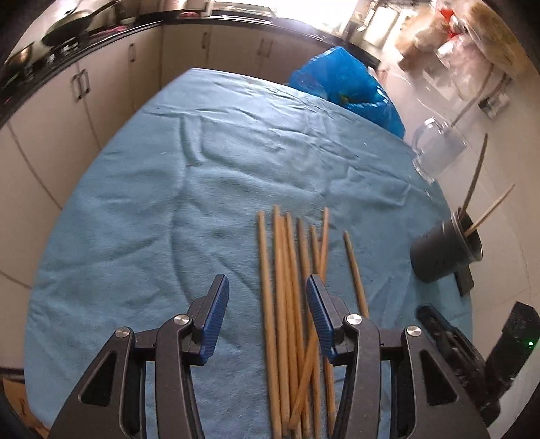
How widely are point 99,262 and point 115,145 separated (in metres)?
0.167

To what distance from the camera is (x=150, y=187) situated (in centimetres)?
19.8

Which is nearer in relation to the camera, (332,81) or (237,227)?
(237,227)

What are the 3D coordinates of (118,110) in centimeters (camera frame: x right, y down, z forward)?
(-84.9, -65.7, 81.5)

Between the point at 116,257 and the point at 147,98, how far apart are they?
147.8cm

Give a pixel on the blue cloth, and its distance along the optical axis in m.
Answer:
[151,202], 0.191 m

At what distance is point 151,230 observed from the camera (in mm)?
178

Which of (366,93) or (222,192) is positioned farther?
(366,93)

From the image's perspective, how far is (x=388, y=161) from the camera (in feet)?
1.206

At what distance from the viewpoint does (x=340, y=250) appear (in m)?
0.227

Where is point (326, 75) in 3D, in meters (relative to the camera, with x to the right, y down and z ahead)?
(0.199, -0.512, 0.548)

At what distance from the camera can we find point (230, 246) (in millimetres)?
194

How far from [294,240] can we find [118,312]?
0.614 ft

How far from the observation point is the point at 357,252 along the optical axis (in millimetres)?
233

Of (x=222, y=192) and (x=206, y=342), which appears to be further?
(x=222, y=192)

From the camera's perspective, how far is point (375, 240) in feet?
0.819

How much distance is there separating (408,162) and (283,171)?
1.202 feet

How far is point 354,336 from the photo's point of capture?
0.223 feet
